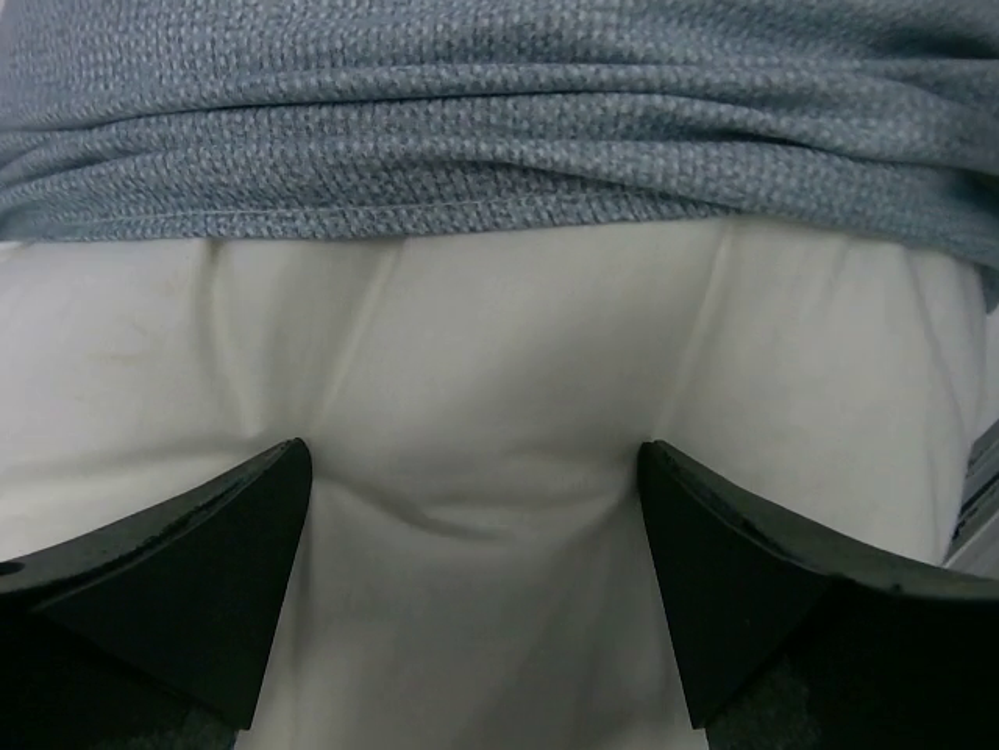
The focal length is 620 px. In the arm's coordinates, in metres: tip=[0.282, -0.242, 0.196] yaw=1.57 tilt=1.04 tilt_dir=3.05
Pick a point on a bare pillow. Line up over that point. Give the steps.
Bare pillow: at (500, 360)
Where the gripper would land: (475, 452)
Gap right in the picture ~ 0.004 m
Gap up in the picture ~ 0.020 m
Picture right, in the arm's axes = (cos(yaw), sin(yaw)) = (cos(1.57), sin(1.57)) = (0.001, 1.000)
Picture up, in the arm's axes = (-sin(yaw), cos(yaw)) = (-1.000, 0.001)
Move = gap right * picture right + gap up * picture up = 0.004 * (0.001, 1.000) + 0.020 * (-1.000, 0.001) = (-0.020, 0.004) m
Goal = tip + move = (0.282, -0.242) + (-0.020, 0.004) = (0.262, -0.238) m
Length of the move = sqrt((-0.020)**2 + 0.004**2) = 0.02040 m
Lined up before the move (within 0.02 m)? 0.02040 >= 0.02, so no
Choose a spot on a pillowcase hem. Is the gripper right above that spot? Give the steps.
Pillowcase hem: at (500, 213)
Where the gripper would land: (475, 452)
Gap right in the picture ~ 0.003 m
Gap up in the picture ~ 0.053 m
Picture right, in the arm's axes = (cos(yaw), sin(yaw)) = (cos(1.57), sin(1.57)) = (0.001, 1.000)
Picture up, in the arm's axes = (-sin(yaw), cos(yaw)) = (-1.000, 0.001)
Move = gap right * picture right + gap up * picture up = 0.003 * (0.001, 1.000) + 0.053 * (-1.000, 0.001) = (-0.053, 0.003) m
Goal = tip + move = (0.282, -0.242) + (-0.053, 0.003) = (0.229, -0.239) m
Length of the move = sqrt((-0.053)**2 + 0.003**2) = 0.053 m
Lined up (within 0.02 m)? 0.053 >= 0.02, so no
